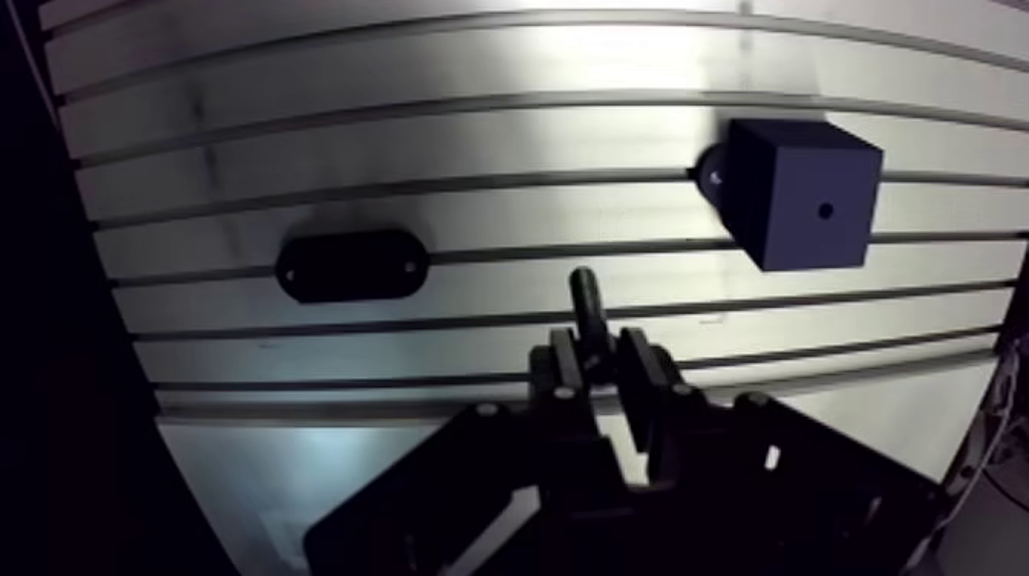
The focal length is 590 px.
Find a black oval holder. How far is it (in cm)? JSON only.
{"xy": [351, 265], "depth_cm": 36.9}
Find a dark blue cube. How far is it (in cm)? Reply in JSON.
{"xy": [804, 192], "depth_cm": 28.6}
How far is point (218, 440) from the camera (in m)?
0.449
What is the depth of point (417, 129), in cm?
34.3
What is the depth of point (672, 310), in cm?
40.7
